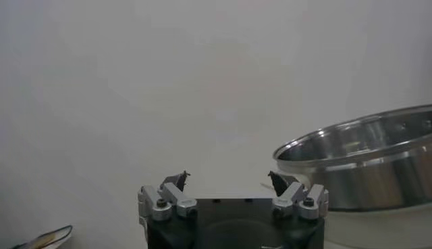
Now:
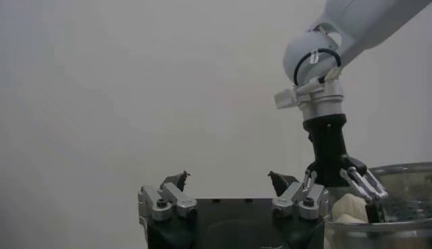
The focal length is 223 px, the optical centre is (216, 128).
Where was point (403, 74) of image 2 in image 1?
[383, 32]
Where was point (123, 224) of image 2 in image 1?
[115, 192]
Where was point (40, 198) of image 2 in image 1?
[26, 173]
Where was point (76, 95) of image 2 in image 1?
[52, 64]
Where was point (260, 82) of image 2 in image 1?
[243, 45]
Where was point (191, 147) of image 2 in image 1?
[177, 113]
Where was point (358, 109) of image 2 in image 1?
[339, 68]
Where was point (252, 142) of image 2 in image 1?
[237, 105]
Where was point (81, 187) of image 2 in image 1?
[68, 159]
